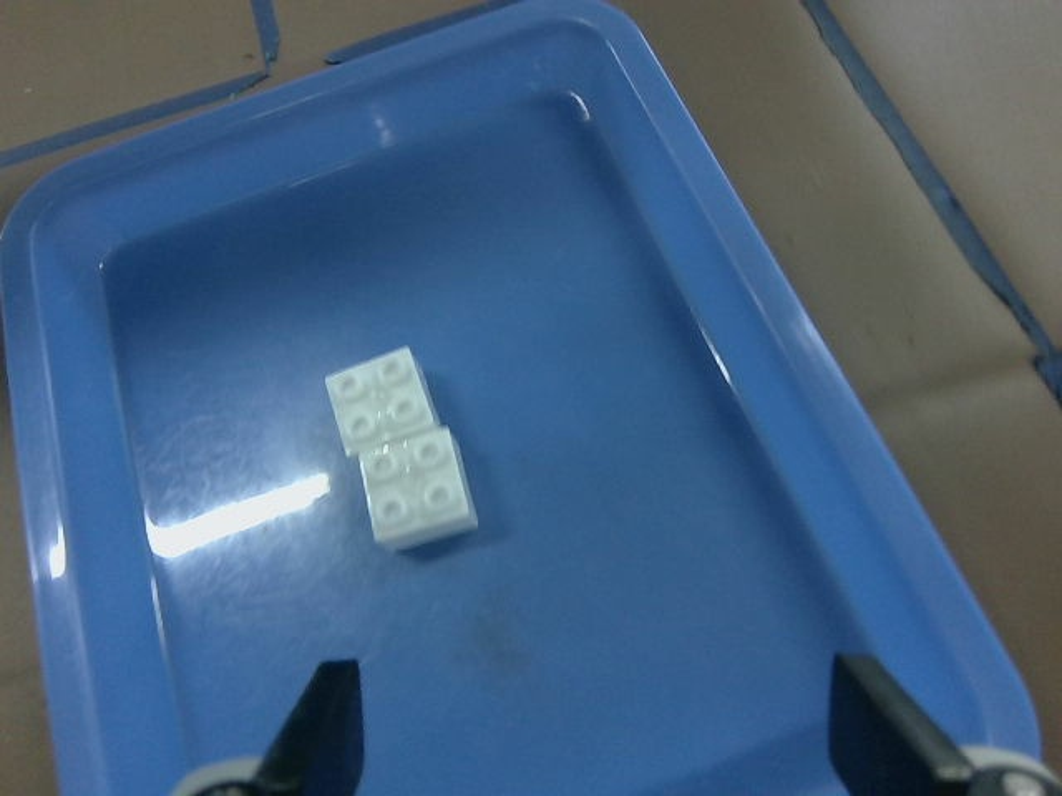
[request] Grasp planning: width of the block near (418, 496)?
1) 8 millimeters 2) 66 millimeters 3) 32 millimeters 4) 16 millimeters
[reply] 3)
